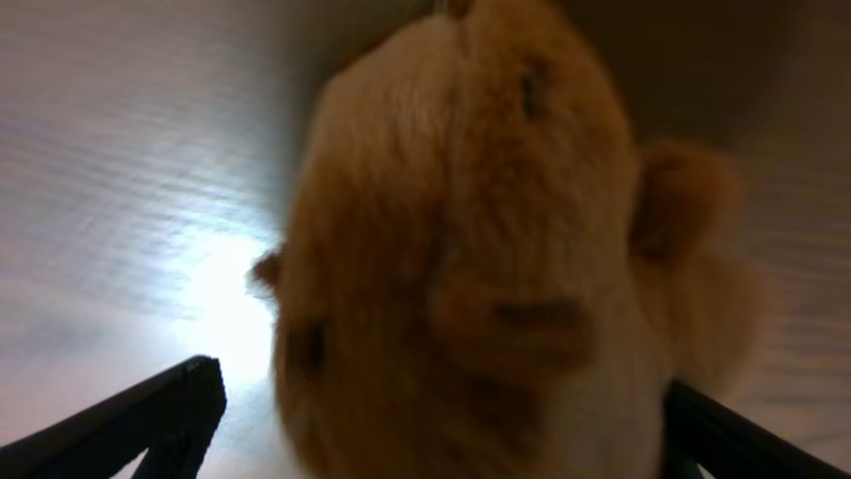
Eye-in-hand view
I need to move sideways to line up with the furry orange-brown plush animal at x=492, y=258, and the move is 0.014 metres to the right.
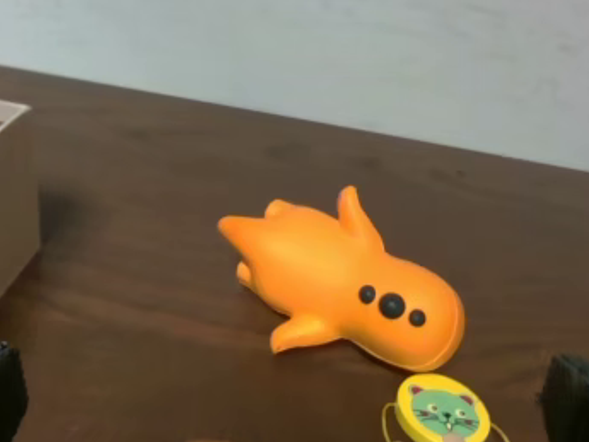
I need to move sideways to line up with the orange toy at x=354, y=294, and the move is 0.040 metres to the right.
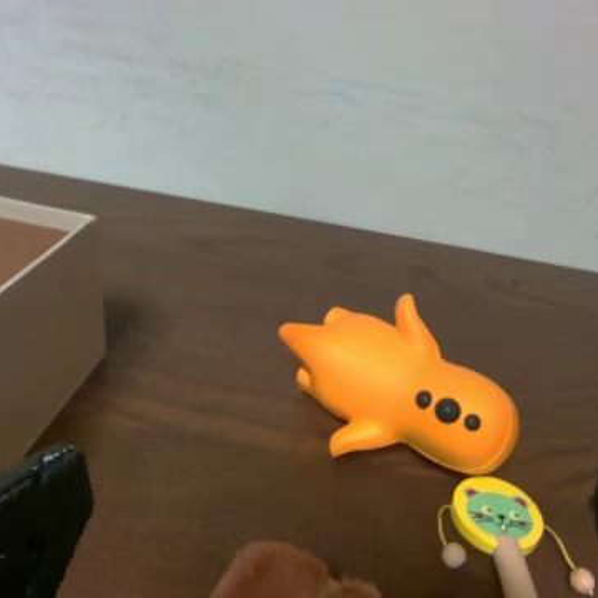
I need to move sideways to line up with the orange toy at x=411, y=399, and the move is 0.040 metres to the right.
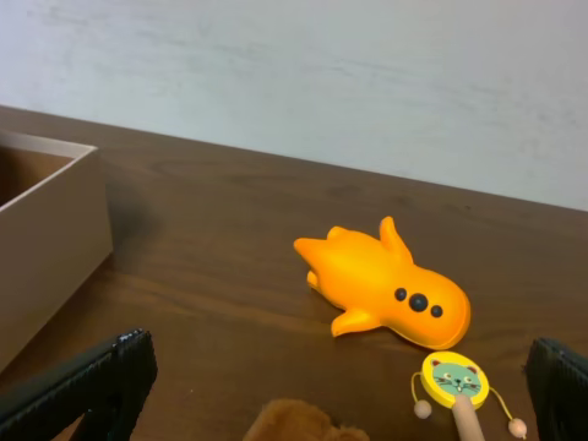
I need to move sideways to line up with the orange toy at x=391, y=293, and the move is 0.040 metres to the right.
